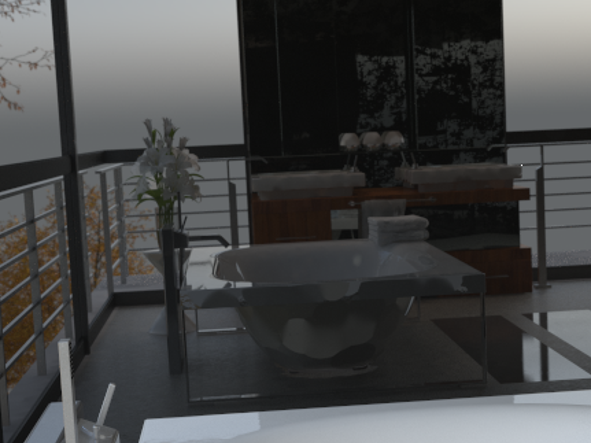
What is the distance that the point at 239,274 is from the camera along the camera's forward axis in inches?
159

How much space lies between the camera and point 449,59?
403cm

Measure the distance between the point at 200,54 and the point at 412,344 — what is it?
3.91 ft

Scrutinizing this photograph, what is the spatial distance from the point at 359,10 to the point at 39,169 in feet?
3.81

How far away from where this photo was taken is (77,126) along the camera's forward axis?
13.0 feet

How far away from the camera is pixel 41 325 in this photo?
13.2ft

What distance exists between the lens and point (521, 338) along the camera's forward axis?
411cm

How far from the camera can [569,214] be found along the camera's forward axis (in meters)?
4.09

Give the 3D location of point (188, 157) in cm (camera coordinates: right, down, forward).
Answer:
(-35, -21, 400)

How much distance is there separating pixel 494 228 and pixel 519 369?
49cm

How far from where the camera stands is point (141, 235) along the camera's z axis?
4.01 meters

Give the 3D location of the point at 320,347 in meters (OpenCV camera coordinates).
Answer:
(0.08, 0.42, 4.07)

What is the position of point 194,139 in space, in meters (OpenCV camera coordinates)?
(-0.33, -0.27, 4.00)

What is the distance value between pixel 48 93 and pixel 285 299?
1015mm

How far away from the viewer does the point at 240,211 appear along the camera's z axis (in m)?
4.02

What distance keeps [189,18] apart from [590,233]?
4.97ft

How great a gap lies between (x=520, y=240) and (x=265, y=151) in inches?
35.8

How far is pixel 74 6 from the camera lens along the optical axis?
12.9ft
